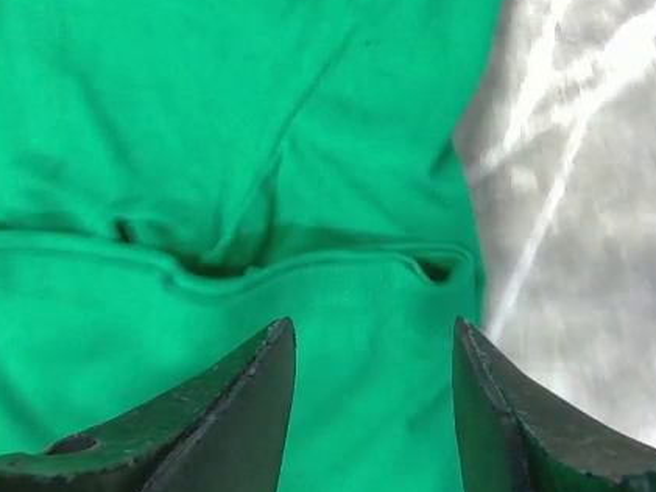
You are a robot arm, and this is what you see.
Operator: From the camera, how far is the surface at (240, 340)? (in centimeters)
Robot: 23.9 centimeters, roughly.
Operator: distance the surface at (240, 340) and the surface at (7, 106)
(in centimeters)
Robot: 12.9 centimeters
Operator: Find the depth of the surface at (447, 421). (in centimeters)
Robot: Around 22.3 centimeters.
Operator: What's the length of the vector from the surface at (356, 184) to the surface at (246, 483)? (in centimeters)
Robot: Roughly 12.8 centimeters.
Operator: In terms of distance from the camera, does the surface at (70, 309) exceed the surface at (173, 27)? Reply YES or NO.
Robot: YES
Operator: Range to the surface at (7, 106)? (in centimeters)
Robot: The surface at (7, 106) sits about 25.2 centimeters away.
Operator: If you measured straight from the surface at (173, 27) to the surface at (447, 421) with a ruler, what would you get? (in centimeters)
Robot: I get 17.3 centimeters.
